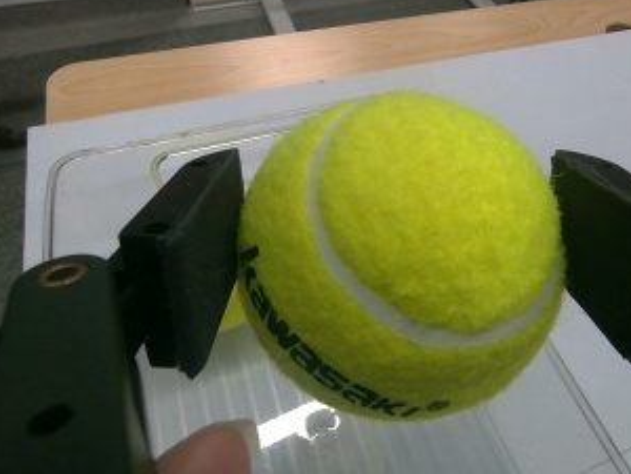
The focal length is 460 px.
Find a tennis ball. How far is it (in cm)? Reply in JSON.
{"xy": [400, 255], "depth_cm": 7.7}
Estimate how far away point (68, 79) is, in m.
0.366
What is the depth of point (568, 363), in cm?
23.5
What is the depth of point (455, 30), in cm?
45.5
